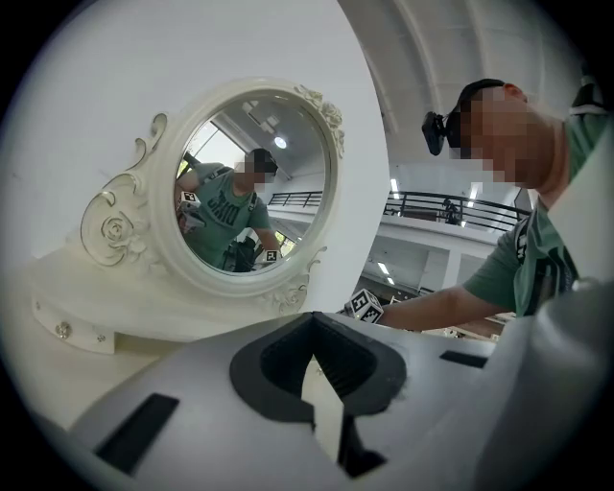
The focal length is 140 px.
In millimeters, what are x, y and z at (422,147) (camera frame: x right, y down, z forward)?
(3059, -2627, 2870)

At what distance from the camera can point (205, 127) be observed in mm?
216

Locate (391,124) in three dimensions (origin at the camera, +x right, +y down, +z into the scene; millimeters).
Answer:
(2252, -3279, 2946)

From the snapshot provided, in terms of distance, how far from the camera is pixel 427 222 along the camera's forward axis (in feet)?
8.178

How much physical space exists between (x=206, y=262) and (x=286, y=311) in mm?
313

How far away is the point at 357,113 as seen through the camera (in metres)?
0.558

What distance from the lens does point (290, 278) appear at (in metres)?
0.471

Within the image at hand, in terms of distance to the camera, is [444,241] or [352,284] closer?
[352,284]

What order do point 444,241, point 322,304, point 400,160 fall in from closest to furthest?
point 322,304 < point 444,241 < point 400,160

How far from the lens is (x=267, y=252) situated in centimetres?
43.9

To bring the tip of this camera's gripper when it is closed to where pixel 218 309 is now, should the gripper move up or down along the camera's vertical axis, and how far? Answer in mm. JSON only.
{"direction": "down", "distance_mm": 112}

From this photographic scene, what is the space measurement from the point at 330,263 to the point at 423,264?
414.9 cm

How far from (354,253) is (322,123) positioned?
0.684 m

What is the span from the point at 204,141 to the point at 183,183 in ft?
0.340

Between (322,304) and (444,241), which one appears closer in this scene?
(322,304)

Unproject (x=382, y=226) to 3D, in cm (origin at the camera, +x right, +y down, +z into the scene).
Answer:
(170.9, -41.0, 316.2)

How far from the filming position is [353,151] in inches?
23.13

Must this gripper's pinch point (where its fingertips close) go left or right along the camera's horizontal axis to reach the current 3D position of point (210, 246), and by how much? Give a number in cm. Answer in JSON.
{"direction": "left", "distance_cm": 25.0}

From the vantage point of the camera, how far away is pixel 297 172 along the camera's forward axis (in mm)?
456

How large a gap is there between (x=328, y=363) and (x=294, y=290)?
0.424 m

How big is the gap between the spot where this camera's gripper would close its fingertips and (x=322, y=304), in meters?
0.633

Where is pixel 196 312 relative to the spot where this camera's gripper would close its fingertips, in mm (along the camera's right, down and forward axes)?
(-265, 102, 153)

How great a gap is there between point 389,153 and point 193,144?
4.867m

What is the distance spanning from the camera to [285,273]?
1.478 ft

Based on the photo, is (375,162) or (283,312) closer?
(283,312)

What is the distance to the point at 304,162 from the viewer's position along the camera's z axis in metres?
0.464

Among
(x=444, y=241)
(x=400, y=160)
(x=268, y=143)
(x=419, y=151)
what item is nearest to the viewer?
(x=268, y=143)
